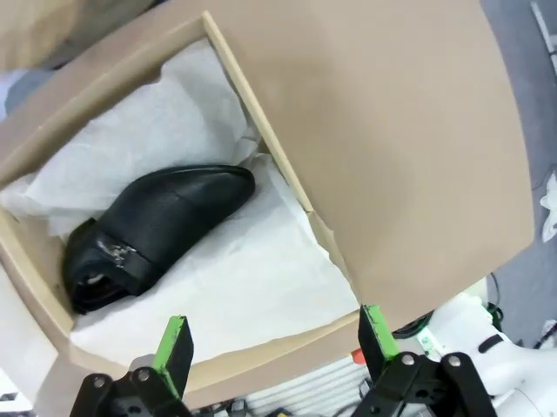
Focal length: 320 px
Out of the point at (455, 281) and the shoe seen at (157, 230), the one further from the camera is the point at (455, 281).
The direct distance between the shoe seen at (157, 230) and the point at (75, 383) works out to 0.453 meters.
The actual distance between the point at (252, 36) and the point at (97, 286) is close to 0.364 meters.
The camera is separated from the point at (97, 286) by 0.344 meters.
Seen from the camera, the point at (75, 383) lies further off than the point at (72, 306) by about 0.138 meters.
